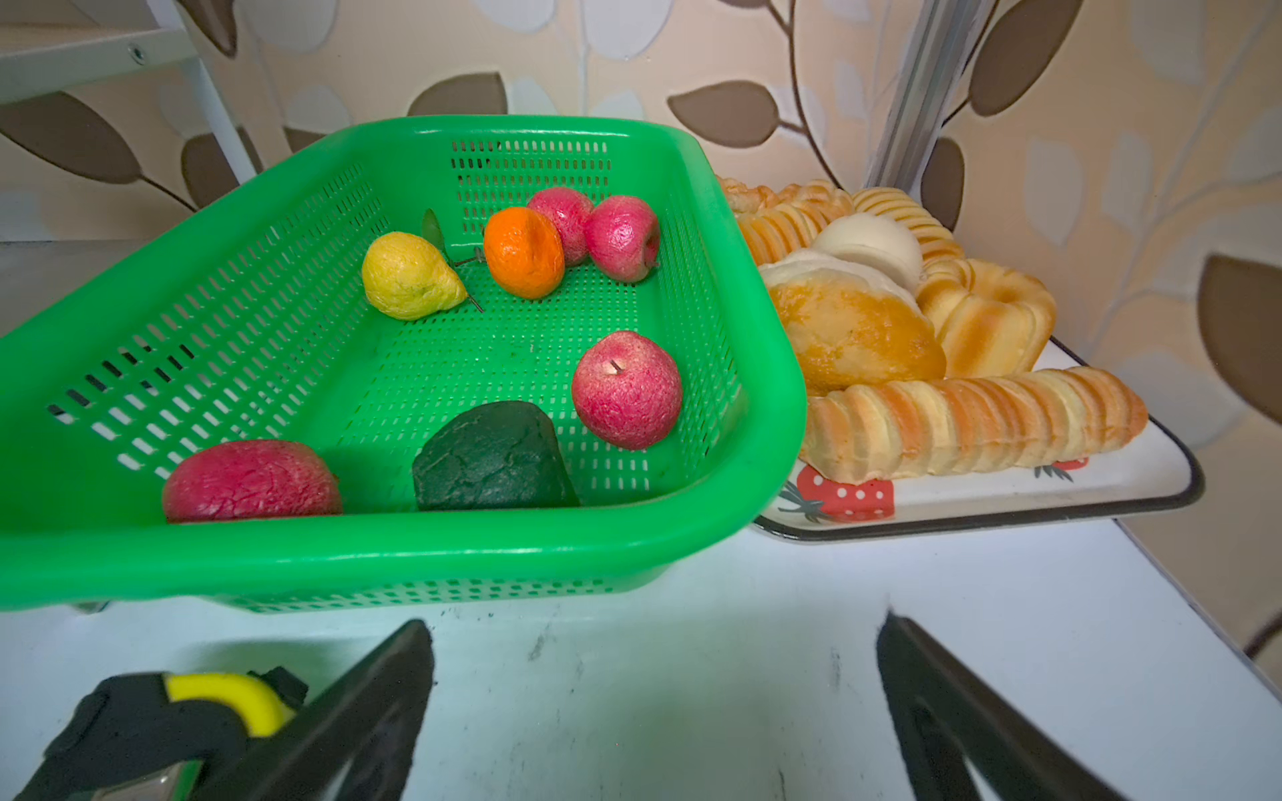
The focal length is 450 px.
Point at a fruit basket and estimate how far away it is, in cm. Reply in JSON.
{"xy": [224, 338], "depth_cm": 20.8}
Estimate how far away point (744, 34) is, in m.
0.398
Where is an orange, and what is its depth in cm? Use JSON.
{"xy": [523, 240], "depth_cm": 31.4}
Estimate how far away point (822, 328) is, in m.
0.257
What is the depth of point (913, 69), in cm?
41.7
